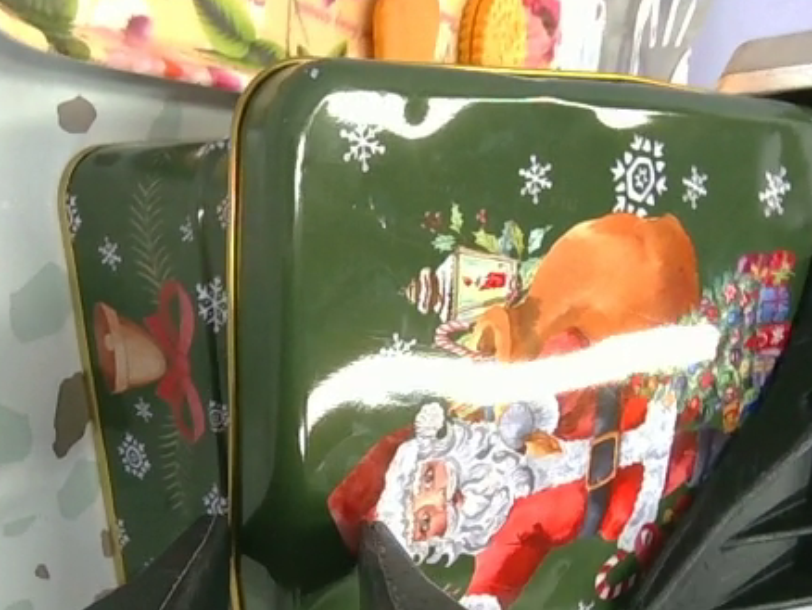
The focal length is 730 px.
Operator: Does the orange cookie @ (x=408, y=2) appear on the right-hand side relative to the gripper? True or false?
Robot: True.
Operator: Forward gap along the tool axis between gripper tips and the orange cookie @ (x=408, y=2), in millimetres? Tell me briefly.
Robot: Approx. 177 mm.
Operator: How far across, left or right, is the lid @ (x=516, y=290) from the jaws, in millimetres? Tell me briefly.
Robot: Just about 45 mm right.
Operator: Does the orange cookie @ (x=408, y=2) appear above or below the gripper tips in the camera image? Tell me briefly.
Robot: The orange cookie @ (x=408, y=2) appears above the gripper tips in the camera image.
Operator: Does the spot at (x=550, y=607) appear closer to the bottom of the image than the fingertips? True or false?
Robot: True.
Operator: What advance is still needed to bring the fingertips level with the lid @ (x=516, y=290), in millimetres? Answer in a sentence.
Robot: I'd say 35 mm.
